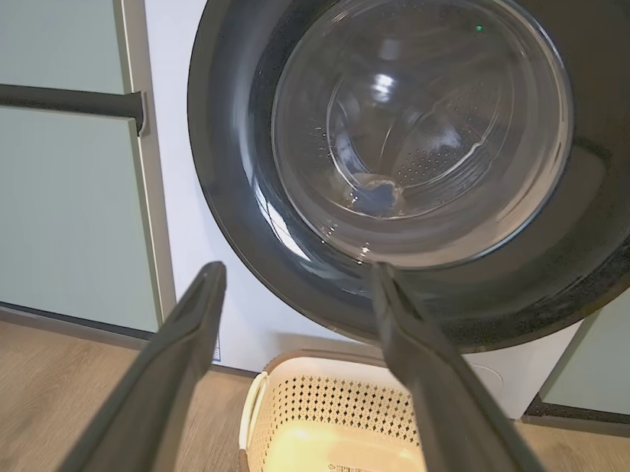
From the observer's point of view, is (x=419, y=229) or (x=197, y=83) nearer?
(x=197, y=83)

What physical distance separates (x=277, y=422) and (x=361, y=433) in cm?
13.5

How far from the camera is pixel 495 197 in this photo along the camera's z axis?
0.44 meters

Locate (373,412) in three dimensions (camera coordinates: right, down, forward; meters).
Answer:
(0.091, 0.277, 0.598)

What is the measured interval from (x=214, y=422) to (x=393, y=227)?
0.44 m

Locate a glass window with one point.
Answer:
(423, 114)

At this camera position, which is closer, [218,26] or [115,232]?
[218,26]

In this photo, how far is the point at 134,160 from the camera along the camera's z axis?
48.9 cm

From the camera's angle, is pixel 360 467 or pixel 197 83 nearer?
pixel 197 83

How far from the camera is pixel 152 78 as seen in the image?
0.43 metres

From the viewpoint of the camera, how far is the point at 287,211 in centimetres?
48.9

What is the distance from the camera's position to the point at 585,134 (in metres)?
0.37

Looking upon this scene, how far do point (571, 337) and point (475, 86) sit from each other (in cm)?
37.6

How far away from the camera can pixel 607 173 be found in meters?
0.37

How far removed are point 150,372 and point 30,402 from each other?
785 millimetres

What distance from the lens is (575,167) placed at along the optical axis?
0.38 meters

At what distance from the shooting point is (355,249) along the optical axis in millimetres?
502

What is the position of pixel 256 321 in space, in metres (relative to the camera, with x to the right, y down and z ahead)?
(-0.094, 0.139, 0.606)

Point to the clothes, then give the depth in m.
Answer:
(378, 195), 0.477 m
